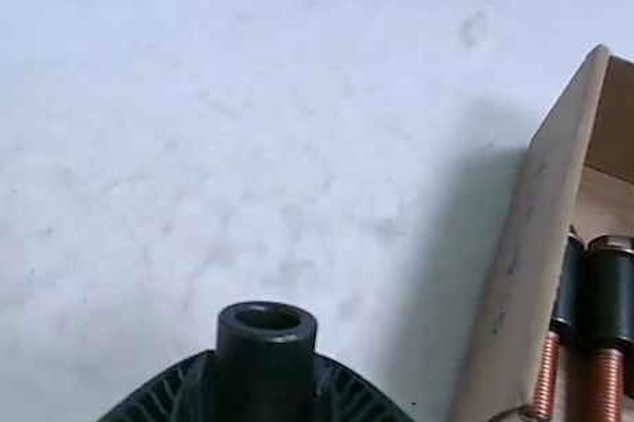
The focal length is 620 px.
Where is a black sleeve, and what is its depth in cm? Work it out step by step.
Position in the image: (262, 398)
Edges: (217, 400), (312, 408)
Size in pixels = sqrt((312 - 217)^2 + (408 - 400)^2) = 95 px
Real size ≈ 1.9 cm
Depth = focal length * real size / size in pixels = 620 * 1.9 / 95 = 12.4 cm
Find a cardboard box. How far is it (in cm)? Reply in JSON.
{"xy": [518, 284], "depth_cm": 18.6}
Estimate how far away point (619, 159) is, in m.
0.246
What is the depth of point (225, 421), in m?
0.124
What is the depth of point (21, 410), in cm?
17.8
